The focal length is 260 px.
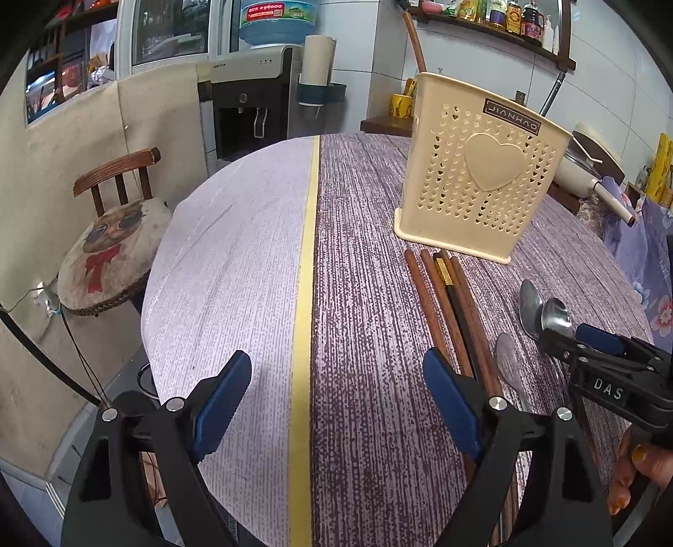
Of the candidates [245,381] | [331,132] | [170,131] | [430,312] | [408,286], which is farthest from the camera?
[331,132]

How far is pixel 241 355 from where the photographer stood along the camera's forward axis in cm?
10.6

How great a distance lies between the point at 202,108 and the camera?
0.657m

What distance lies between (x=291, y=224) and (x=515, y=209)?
21.2cm

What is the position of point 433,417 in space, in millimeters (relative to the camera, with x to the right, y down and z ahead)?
(54, 75, 122)

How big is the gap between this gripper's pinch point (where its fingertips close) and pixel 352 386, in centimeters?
2.5

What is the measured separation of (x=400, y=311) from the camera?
176 mm

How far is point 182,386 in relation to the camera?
0.398 ft

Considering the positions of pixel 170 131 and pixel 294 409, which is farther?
pixel 170 131

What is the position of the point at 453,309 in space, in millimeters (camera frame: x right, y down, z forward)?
(86, 20, 178)

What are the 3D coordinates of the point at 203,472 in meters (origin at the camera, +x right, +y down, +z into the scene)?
(-0.067, 0.095, 0.089)

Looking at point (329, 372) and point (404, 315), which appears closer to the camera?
point (329, 372)

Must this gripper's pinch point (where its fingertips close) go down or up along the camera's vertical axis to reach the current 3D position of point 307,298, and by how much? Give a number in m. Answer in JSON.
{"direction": "up", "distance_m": 0.024}

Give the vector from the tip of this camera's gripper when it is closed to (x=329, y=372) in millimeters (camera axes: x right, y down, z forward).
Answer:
(-4, 16, 9)

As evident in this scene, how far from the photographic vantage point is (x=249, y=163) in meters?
0.353

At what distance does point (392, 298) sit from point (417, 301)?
0.062 feet

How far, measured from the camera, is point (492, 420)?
62mm

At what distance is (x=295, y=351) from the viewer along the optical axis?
5.81 inches

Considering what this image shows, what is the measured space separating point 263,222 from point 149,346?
153mm

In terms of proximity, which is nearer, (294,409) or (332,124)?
(294,409)

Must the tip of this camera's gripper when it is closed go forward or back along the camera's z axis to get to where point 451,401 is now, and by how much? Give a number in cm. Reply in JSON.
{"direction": "back", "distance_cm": 4.8}

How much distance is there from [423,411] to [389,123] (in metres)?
0.867

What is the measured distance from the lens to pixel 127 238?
374 mm

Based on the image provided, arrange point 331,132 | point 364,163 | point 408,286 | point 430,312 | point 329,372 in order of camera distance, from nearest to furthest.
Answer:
point 329,372 < point 430,312 < point 408,286 < point 364,163 < point 331,132

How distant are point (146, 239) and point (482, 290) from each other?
0.517 m

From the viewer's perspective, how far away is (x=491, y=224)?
20.4cm

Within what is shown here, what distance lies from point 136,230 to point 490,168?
1.870 feet
